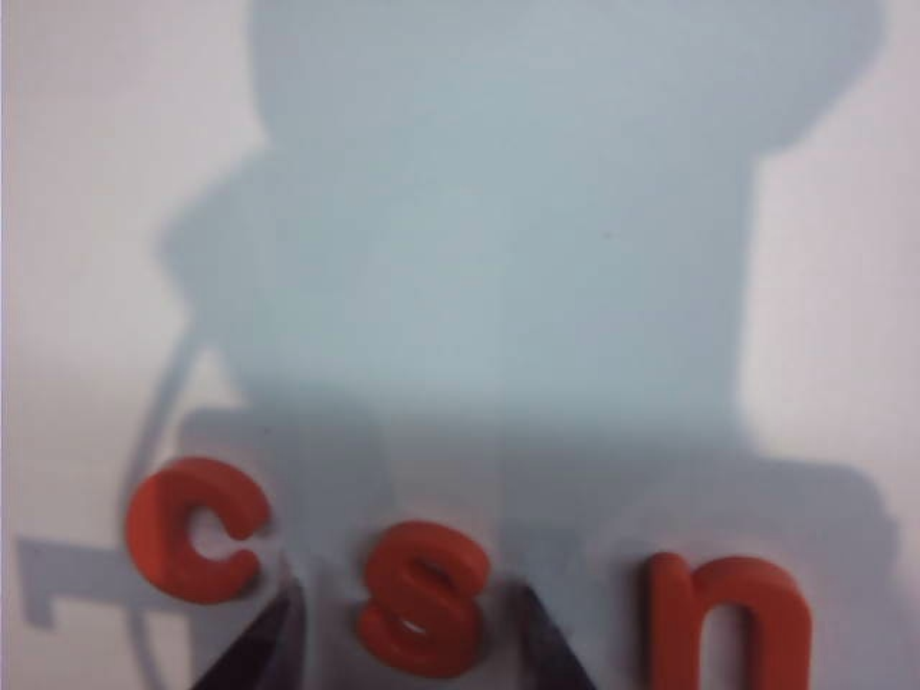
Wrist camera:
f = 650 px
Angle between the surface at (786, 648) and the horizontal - 1°
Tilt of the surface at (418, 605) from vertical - 86°
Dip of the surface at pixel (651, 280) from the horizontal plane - 0°
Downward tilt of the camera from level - 74°
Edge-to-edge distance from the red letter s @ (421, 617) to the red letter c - 1.8 centimetres
